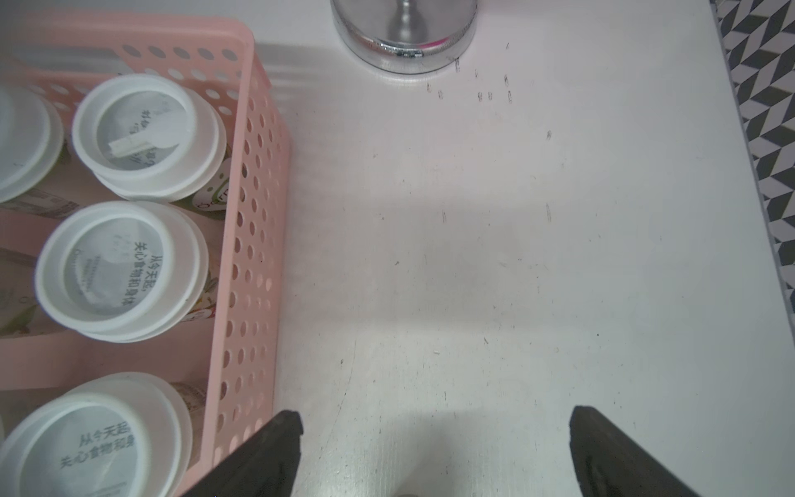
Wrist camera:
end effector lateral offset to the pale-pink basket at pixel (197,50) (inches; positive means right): -5.7
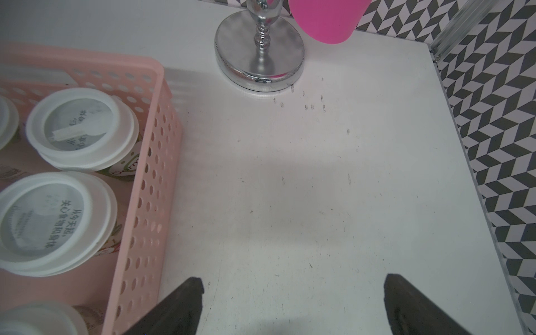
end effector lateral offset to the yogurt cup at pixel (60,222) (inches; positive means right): -6.9
